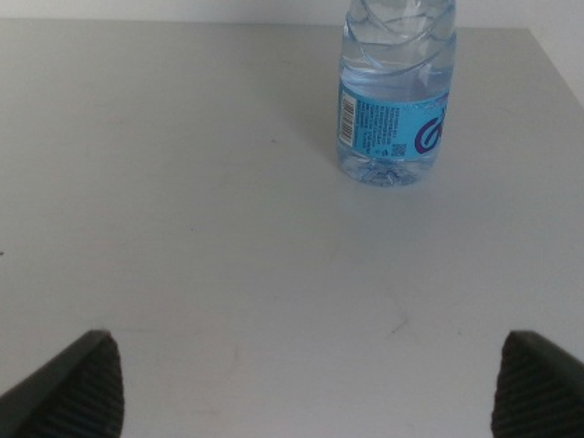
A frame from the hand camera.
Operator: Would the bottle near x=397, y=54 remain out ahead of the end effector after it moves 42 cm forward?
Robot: No.
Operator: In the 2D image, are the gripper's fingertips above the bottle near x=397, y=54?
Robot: No.
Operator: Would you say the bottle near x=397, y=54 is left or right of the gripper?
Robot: Right.
